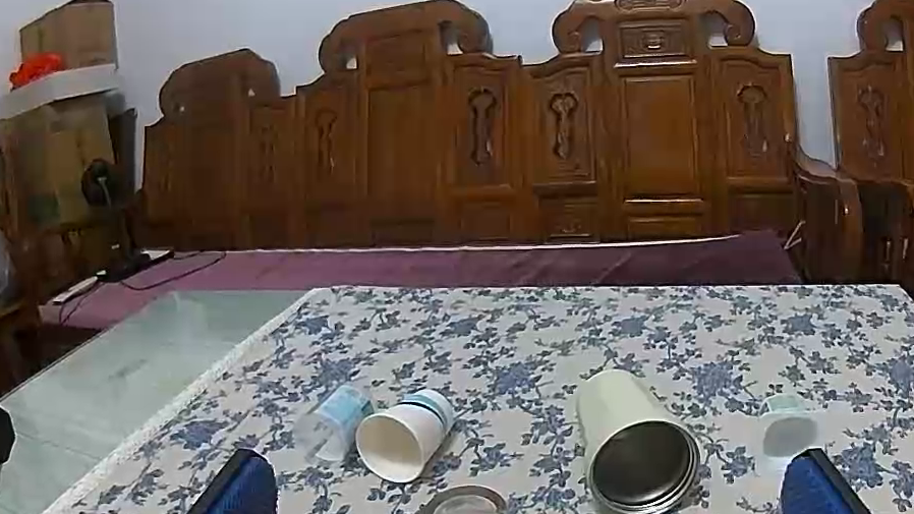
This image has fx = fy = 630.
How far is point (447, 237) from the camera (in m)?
1.69
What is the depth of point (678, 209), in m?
1.53
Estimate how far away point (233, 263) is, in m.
1.68
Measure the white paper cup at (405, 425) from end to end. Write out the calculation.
Real size ≈ 9.5 cm
Endpoints: (374, 473), (428, 390)
Size in pixels = √((428 - 374)² + (473 - 390)²) = 99 px
